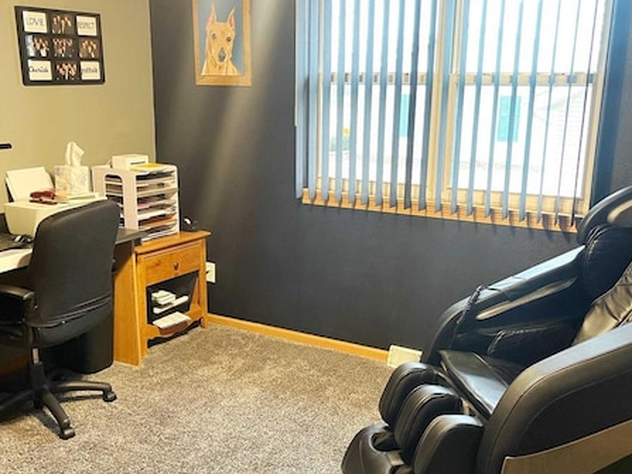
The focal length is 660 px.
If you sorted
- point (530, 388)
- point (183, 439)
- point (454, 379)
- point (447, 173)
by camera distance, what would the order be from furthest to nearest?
1. point (447, 173)
2. point (183, 439)
3. point (454, 379)
4. point (530, 388)

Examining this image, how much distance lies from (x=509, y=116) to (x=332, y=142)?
91 centimetres

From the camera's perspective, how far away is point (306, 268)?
3702 millimetres

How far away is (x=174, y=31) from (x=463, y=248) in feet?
6.83

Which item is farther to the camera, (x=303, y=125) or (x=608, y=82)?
(x=303, y=125)

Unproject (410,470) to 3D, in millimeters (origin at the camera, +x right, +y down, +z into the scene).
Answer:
(295, 727, 2055)

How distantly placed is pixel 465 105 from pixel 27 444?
94.5 inches

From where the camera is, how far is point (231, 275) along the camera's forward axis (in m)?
3.96

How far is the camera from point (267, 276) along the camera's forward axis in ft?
12.6

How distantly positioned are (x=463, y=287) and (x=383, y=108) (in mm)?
962

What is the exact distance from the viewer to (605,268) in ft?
8.15

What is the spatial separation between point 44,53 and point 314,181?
1.51m

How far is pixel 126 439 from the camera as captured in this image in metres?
2.71

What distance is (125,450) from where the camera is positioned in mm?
2628

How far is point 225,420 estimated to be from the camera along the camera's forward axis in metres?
2.87

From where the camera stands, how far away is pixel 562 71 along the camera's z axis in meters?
2.88

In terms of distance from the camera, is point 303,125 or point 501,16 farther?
point 303,125

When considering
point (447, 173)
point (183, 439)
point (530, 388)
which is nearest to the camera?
point (530, 388)

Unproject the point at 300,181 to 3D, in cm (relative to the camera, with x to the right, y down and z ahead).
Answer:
(-8, -30, 361)

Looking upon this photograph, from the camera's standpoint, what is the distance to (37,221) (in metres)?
3.04

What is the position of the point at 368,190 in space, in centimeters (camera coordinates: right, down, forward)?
(27, -24, 341)

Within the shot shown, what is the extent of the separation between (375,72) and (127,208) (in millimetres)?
1445

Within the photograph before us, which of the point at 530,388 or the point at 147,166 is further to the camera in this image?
the point at 147,166
